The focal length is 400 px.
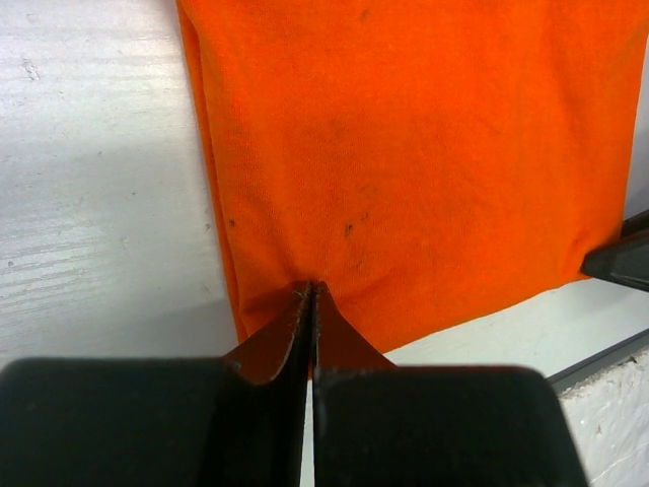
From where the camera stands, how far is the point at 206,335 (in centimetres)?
14.0

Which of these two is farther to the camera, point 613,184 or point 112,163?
point 613,184

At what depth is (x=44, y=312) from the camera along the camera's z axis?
0.385 ft

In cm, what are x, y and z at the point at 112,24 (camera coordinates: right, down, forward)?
(-6.1, -6.1, 10.8)

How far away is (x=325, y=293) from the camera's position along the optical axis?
0.134m

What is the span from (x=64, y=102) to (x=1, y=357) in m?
0.077

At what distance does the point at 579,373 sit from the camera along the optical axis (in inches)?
9.67

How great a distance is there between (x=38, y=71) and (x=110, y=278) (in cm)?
6.0

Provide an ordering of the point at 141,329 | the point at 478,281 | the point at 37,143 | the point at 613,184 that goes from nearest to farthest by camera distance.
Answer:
the point at 37,143 < the point at 141,329 < the point at 478,281 < the point at 613,184

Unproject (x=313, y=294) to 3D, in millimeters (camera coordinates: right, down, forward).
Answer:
(-6, 17, 139)

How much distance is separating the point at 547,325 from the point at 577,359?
46 mm

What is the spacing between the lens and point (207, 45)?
115 millimetres

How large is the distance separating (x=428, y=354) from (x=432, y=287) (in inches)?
1.58

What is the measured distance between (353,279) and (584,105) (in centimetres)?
13.8

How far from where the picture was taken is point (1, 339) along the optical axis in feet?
0.376

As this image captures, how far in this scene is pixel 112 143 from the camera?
114 mm

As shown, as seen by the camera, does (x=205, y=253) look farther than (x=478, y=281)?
No

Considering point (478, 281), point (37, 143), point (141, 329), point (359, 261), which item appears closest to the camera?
point (37, 143)

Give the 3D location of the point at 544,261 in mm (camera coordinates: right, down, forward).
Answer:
(106, 7, 195)

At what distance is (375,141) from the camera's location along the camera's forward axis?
14.3 centimetres

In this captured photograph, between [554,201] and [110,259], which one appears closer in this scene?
[110,259]

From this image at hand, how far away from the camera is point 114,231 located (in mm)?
120

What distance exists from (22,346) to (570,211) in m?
0.231
